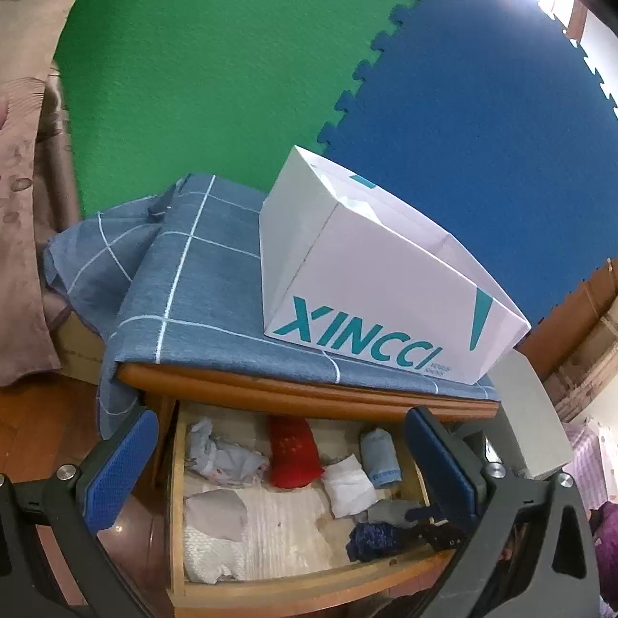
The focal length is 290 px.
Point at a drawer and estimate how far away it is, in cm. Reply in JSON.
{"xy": [300, 567], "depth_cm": 28.0}
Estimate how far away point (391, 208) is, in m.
0.380
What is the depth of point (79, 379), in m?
0.564
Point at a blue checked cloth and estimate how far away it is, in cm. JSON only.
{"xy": [162, 273], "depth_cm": 22.5}
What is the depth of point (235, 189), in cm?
43.1
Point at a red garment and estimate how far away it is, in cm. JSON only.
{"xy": [294, 466], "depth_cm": 34.3}
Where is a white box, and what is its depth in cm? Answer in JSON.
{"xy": [363, 277], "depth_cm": 19.2}
